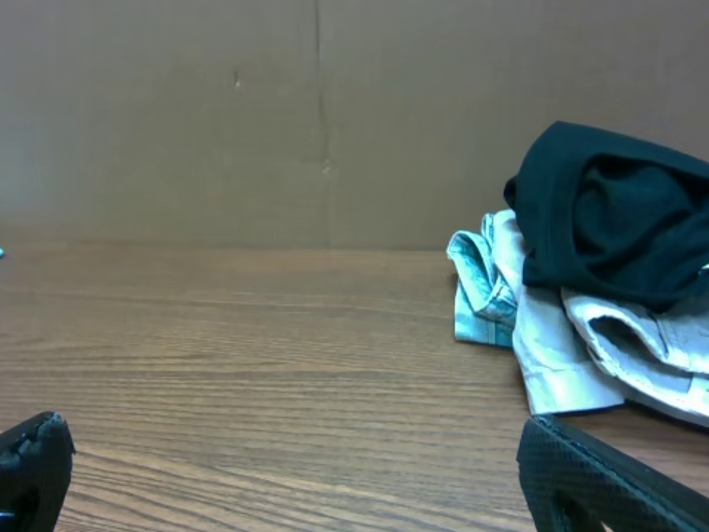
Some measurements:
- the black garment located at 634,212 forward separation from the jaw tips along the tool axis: 24.6 cm
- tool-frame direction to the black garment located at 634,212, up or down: down
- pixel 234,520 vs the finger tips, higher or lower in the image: lower
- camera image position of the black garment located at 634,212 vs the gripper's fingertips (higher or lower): higher
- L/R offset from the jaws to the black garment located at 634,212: 23.6 cm right
